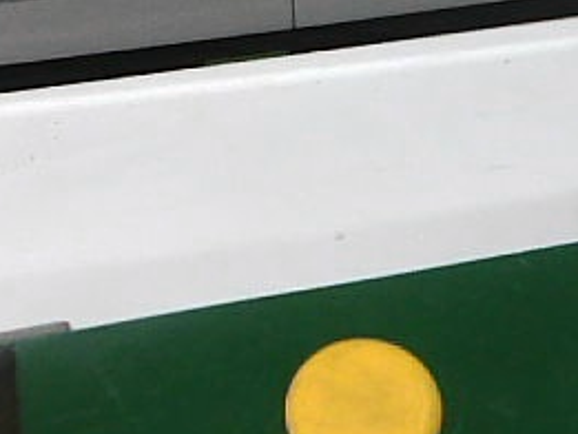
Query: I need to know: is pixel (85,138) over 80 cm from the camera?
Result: no
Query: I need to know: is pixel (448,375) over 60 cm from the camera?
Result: no
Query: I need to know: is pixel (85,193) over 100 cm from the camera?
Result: no
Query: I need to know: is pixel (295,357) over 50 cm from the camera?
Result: no
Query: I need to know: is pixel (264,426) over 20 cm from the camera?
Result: yes
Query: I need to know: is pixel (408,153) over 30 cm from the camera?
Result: yes
